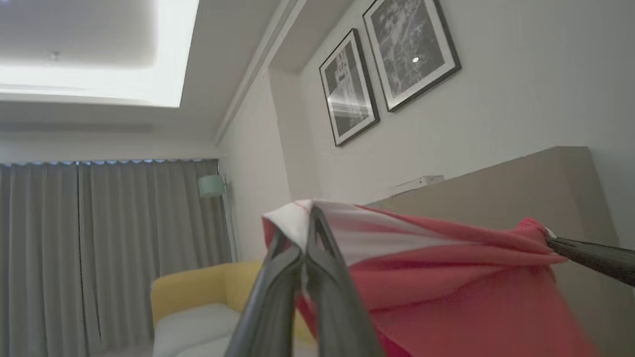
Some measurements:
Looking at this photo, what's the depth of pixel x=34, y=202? 8.9 feet
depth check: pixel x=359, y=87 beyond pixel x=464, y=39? yes
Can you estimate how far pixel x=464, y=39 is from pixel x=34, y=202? 13.0 feet
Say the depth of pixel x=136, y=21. 6.6 feet
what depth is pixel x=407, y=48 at 4.8 feet
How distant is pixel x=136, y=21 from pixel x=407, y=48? 6.3 feet
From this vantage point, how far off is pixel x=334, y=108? 6.6 feet
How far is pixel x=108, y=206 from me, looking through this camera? 10.1 feet
